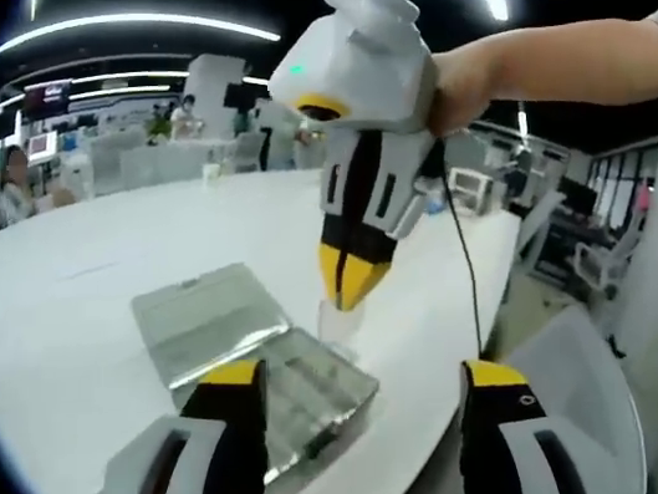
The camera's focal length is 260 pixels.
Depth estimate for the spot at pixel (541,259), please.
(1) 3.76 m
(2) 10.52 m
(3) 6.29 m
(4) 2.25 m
4
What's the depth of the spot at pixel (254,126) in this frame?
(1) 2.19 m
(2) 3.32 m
2
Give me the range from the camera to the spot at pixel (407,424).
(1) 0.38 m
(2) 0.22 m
2
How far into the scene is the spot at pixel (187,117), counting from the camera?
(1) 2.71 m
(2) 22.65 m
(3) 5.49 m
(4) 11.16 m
1
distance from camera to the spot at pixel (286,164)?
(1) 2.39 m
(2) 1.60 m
2
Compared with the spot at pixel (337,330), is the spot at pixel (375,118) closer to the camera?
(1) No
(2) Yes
2
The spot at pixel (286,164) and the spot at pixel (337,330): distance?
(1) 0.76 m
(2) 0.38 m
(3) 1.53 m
3
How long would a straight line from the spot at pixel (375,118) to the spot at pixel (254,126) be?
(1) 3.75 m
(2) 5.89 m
1
